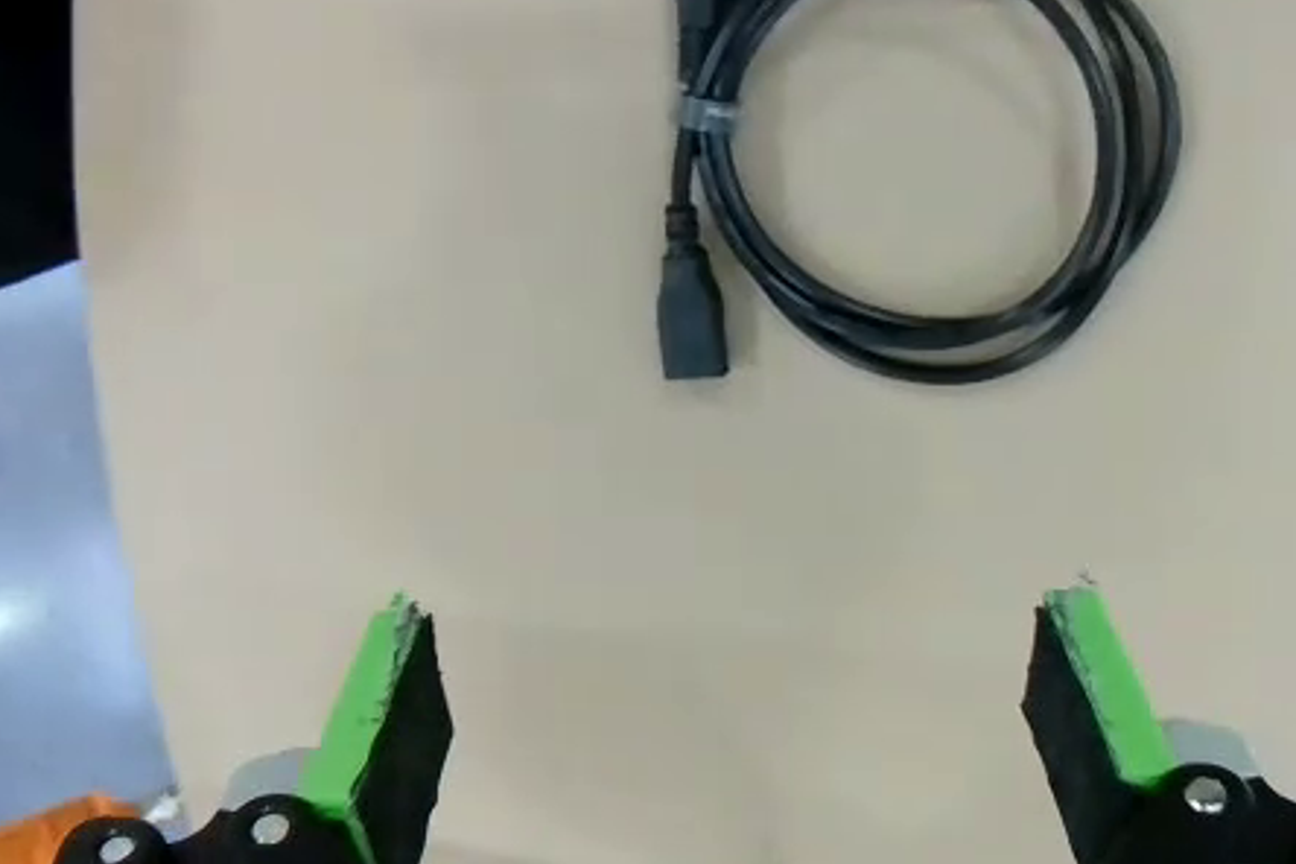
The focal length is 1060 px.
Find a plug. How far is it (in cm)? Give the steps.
Position in the image: (693, 337)
Edge pixels: (678, 204), (696, 379)
Size in pixels = sqrt((696 - 678)^2 + (379 - 204)^2) = 176 px
True size ≈ 6.0 cm
Depth = focal length * true size / size in pixels = 1060 * 6.0 / 176 = 36.1 cm
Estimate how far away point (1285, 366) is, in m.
0.331
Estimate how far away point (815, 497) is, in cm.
37.9
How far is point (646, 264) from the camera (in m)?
0.381
